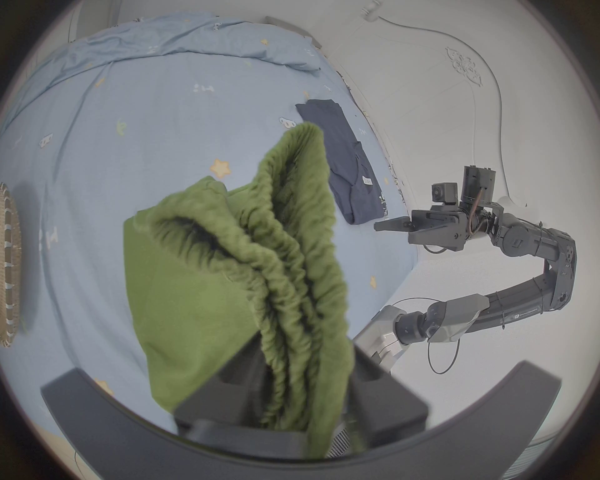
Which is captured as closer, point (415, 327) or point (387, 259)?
point (415, 327)

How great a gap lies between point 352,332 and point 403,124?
0.856 m

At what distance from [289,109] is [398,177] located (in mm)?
577

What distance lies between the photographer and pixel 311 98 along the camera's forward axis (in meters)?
0.448

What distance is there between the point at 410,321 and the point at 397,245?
10.93 inches

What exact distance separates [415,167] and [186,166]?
2.708 feet

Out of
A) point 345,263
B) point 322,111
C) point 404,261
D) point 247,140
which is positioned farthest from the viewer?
point 404,261

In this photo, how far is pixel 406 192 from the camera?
66.0 cm

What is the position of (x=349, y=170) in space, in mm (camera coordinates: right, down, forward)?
(143, -201, 434)

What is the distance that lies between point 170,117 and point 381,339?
69.7cm

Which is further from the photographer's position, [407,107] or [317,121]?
[407,107]

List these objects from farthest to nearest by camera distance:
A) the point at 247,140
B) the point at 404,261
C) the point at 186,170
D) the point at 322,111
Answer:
the point at 404,261, the point at 322,111, the point at 247,140, the point at 186,170

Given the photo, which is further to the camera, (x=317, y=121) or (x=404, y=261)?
(x=404, y=261)

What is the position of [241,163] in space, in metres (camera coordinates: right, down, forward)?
(-0.110, -0.145, 0.279)

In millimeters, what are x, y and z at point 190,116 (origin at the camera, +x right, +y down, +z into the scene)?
(-218, -246, 233)

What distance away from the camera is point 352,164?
449mm

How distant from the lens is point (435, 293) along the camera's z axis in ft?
1.704

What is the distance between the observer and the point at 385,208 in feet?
1.641

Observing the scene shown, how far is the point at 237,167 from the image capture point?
0.898 feet

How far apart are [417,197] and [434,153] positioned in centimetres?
21.1

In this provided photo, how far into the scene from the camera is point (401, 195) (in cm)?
65.2

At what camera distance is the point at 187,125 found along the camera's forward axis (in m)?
0.230

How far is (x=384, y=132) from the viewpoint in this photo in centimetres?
64.9
